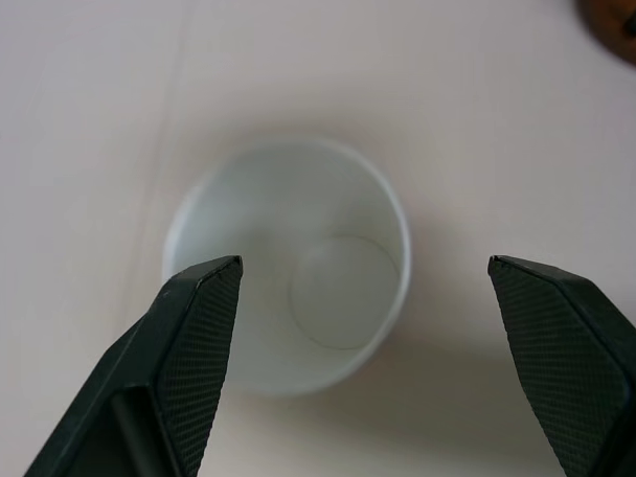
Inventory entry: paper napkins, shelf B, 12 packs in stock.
- Note to self: check how much farther the spot at <159, 105> is from the camera than the cup at <301, 257>. Answer in cm.
- 6.8 centimeters behind.
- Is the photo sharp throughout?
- The gripper fingers are fairly sharp, but the cup and the surface behind them look blurry.
- Determine whether the spot at <600, 406> or the spot at <327, 255> is closer to the camera.
- I'd say the spot at <600, 406>.
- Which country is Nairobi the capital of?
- Nairobi is the capital of Kenya.
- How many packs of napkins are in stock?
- 12 packs
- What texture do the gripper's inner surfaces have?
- They are covered in fine ridges.
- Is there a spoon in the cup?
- No, the cup looks empty.
